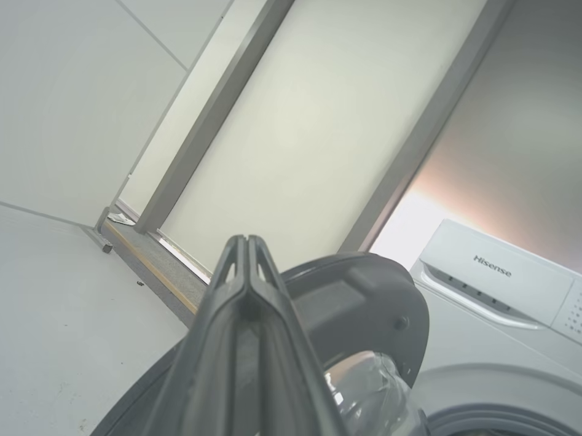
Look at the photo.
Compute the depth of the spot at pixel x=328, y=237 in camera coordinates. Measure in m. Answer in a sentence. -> Along the camera's viewing axis, the spot at pixel x=328, y=237 is 1.70 meters out.
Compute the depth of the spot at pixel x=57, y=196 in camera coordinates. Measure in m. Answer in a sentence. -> Along the camera's viewing axis, the spot at pixel x=57, y=196 is 1.54 meters out.
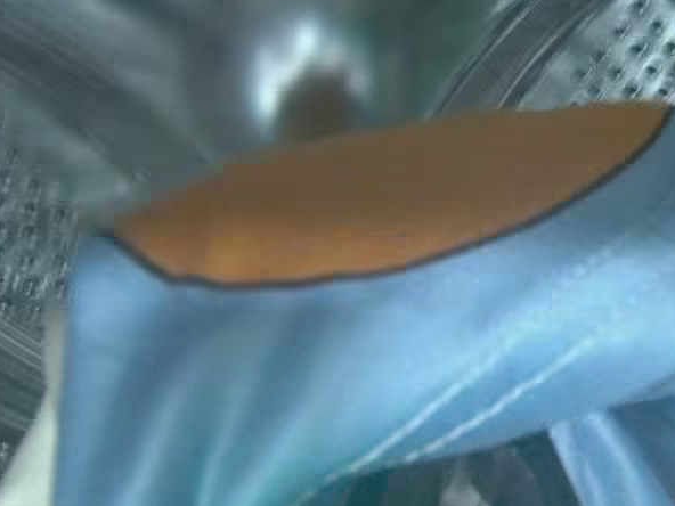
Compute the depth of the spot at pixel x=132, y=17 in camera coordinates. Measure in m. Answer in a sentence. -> Along the camera's viewing axis, the spot at pixel x=132, y=17 is 0.30 meters out.
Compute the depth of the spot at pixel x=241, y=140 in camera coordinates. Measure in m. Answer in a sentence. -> Along the camera's viewing axis, the spot at pixel x=241, y=140 is 0.34 meters out.
